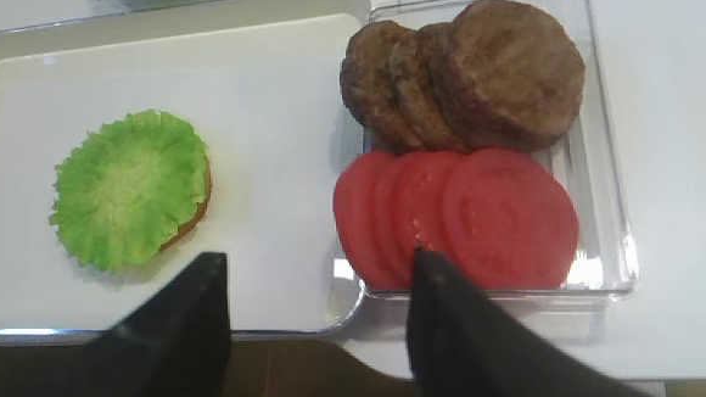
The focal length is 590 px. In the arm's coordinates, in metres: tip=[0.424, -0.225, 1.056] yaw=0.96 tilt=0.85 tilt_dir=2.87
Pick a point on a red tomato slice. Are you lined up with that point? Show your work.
Red tomato slice: at (509, 216)
Going straight down, the gripper lands at: (464, 382)
Error right in the image ≈ 0.035 m
Error up in the image ≈ 0.084 m
Image right, in the arm's axes = (cos(yaw), sin(yaw)) = (cos(0.96), sin(0.96)) = (0.574, 0.819)
Image up, in the arm's axes = (-sin(yaw), cos(yaw)) = (-0.819, 0.574)
Move = error right · image right + error up · image up = 0.035 · (0.574, 0.819) + 0.084 · (-0.819, 0.574) = (-0.049, 0.077) m
New position = tip + move = (0.424, -0.225) + (-0.049, 0.077) = (0.375, -0.148) m
Distance to move = √((-0.049)² + 0.077²) = 0.091 m
Lined up (within 0.02 m)? 0.091 ≥ 0.02, so no
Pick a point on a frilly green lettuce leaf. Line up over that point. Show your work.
Frilly green lettuce leaf: at (134, 183)
Going straight down, the gripper lands at: (464, 382)
Error right in the image ≈ -0.207 m
Error up in the image ≈ 0.132 m
Image right, in the arm's axes = (cos(yaw), sin(yaw)) = (cos(0.96), sin(0.96)) = (0.574, 0.819)
Image up, in the arm's axes = (-sin(yaw), cos(yaw)) = (-0.819, 0.574)
Move = error right · image right + error up · image up = -0.207 · (0.574, 0.819) + 0.132 · (-0.819, 0.574) = (-0.227, -0.094) m
New position = tip + move = (0.424, -0.225) + (-0.227, -0.094) = (0.197, -0.319) m
Distance to move = √((-0.227)² + (-0.094)²) = 0.246 m
Lined up before the move (within 0.02 m)? 0.246 ≥ 0.02, so no
